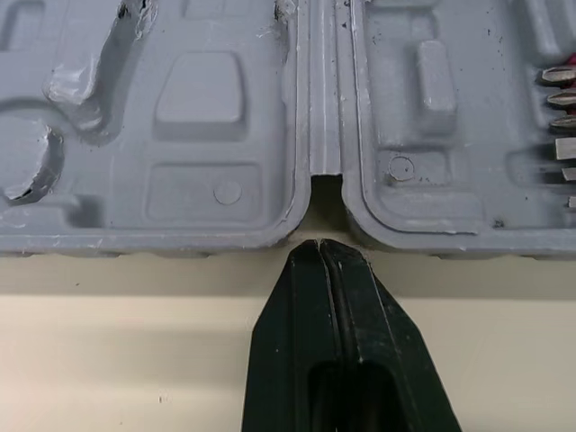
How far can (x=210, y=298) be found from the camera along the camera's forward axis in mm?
98

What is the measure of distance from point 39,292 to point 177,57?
0.081 m

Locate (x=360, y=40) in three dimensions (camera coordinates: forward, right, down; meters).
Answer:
(0.098, 0.020, -0.049)

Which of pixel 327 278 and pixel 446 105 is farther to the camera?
pixel 446 105

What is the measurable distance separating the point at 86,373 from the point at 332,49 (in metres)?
0.111

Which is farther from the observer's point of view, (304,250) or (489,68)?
(489,68)

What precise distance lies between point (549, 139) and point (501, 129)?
0.044 feet

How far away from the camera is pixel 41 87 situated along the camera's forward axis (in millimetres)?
105

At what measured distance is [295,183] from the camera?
0.087m

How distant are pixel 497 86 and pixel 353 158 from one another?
59 mm

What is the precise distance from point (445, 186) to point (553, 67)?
0.164ft

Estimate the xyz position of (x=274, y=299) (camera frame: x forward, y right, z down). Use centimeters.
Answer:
(7.3, -0.3, 1.7)

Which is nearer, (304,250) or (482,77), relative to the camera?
(304,250)

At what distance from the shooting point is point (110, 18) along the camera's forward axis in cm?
11.1

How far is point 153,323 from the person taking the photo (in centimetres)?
9.7

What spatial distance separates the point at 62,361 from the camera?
3.71 inches

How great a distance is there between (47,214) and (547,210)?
0.443ft

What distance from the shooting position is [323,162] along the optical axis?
0.290 ft

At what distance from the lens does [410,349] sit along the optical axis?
0.195 ft

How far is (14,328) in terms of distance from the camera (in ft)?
0.315

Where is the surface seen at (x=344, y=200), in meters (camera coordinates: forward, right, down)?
(0.084, 0.013, -0.004)
